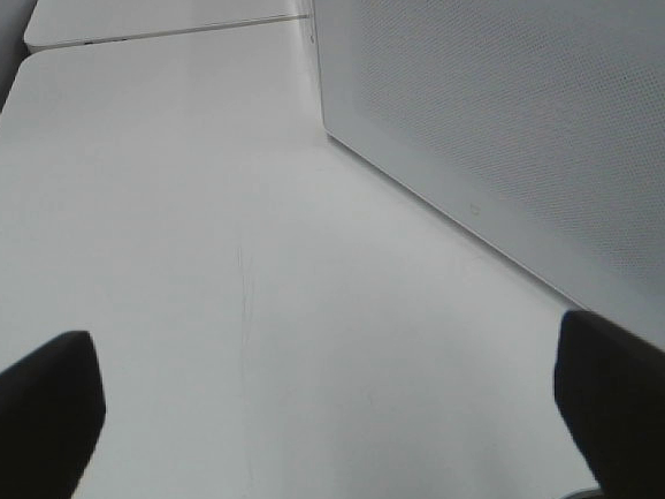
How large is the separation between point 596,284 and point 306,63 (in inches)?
15.85

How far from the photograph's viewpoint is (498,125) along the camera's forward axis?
0.36m

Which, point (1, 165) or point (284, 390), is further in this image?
point (1, 165)

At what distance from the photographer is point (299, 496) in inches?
13.86

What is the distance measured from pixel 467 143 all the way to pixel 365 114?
0.12 metres

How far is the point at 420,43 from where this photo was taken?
1.243ft

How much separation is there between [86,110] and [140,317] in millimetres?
291

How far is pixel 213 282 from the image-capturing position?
45.6 cm

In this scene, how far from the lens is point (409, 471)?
0.36 metres

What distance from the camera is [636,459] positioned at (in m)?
0.10

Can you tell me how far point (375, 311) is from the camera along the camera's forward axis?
0.43 meters

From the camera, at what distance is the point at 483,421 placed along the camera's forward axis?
37.2cm

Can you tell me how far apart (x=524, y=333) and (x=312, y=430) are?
0.535 ft

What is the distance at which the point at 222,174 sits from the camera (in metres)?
0.53

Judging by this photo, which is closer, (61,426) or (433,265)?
(61,426)

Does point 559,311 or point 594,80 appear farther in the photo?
point 559,311

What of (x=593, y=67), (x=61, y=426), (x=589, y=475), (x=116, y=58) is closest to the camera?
(x=61, y=426)

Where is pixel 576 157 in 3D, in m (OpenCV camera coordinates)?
(0.141, -0.053, 0.327)

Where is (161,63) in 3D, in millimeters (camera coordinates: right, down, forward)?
(-200, -217, 657)

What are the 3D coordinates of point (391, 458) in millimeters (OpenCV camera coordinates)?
(37, 129, 362)

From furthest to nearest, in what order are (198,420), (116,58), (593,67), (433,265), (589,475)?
(116,58) > (433,265) > (198,420) > (589,475) > (593,67)

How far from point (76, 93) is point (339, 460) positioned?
1.638ft

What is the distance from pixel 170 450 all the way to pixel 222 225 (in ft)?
0.63
